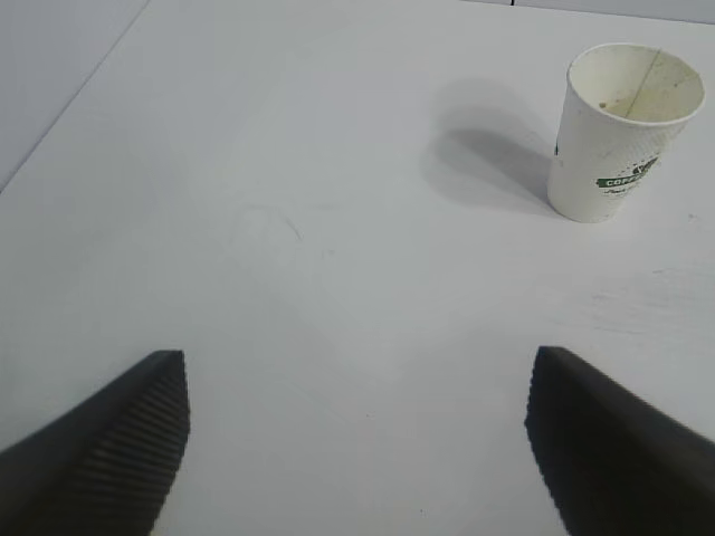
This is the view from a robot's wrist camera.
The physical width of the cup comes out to 0.082 m.
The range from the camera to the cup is 0.379 m.
